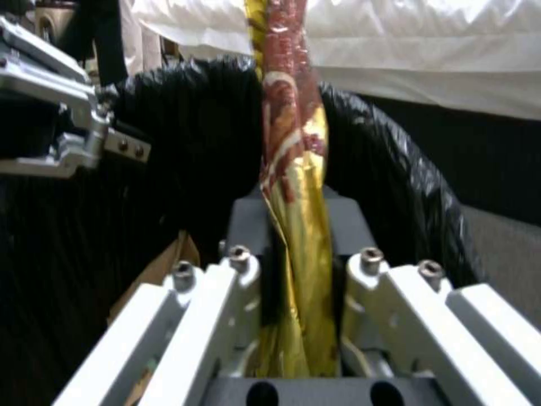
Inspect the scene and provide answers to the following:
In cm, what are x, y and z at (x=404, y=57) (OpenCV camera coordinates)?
(19.8, -16.6, 40.7)

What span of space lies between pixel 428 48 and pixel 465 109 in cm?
9.4

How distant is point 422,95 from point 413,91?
0.014 meters

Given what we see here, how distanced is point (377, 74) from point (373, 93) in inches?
1.21

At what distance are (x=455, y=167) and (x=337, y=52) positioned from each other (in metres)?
0.239

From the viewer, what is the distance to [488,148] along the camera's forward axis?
410 millimetres

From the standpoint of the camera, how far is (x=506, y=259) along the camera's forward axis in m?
0.448

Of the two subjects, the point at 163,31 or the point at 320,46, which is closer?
the point at 320,46

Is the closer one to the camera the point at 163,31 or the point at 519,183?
the point at 519,183

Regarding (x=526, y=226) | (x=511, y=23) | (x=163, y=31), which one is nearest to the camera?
(x=511, y=23)

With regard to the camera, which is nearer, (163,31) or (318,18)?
(318,18)

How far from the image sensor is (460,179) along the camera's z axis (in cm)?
44.5

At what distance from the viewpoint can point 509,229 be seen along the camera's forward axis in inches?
17.09

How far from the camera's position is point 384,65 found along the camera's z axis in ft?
1.404

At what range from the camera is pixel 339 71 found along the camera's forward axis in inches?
18.66

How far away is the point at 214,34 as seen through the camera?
0.546 metres

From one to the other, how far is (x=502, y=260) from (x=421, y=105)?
239mm

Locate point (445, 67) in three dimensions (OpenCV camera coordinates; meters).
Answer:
(0.248, -0.147, 0.387)

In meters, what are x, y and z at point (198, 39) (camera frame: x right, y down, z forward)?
(-0.159, -0.265, 0.579)

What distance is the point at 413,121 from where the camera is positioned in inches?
18.03

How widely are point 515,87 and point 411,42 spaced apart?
139 mm

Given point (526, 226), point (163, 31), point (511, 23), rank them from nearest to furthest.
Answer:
point (511, 23)
point (526, 226)
point (163, 31)

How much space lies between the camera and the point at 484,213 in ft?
1.483
